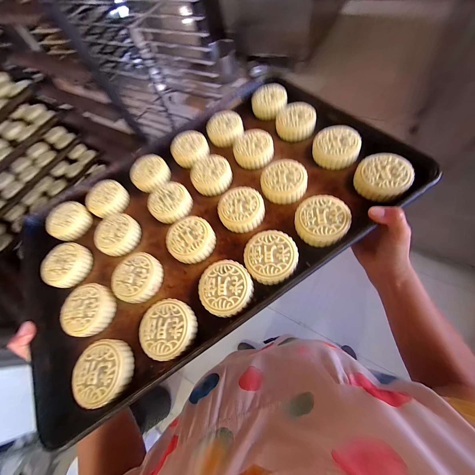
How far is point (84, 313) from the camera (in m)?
0.306
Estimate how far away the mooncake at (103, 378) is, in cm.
27.8
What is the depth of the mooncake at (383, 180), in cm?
31.7
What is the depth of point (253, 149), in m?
0.386
